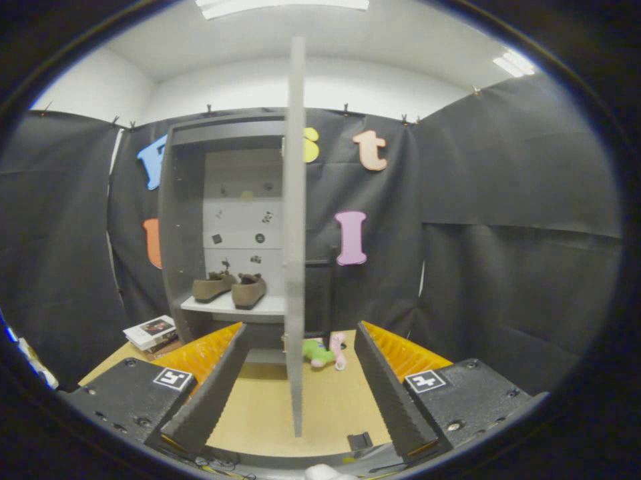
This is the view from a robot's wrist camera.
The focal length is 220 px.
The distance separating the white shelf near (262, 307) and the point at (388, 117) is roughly 141.0 cm.
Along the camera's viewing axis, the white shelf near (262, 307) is 58.6 cm out.
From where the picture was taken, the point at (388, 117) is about 115.6 cm away.
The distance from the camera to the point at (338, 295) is 118.4 cm.
